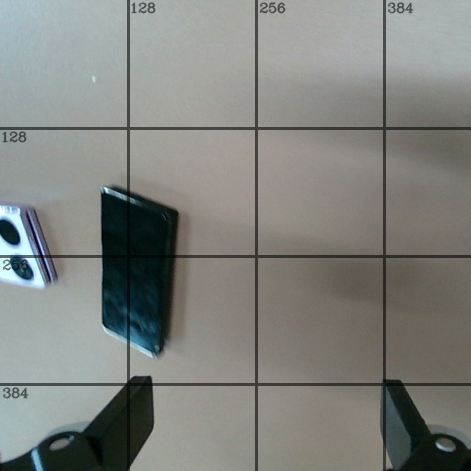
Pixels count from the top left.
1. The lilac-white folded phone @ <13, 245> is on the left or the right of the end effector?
left
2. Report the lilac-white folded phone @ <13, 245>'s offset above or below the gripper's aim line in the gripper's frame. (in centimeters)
up: 3.7
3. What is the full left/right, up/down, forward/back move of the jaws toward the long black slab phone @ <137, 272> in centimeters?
left: 12.9, up: 1.8, forward: 18.2
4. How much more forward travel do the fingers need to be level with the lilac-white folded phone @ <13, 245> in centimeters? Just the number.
22.7
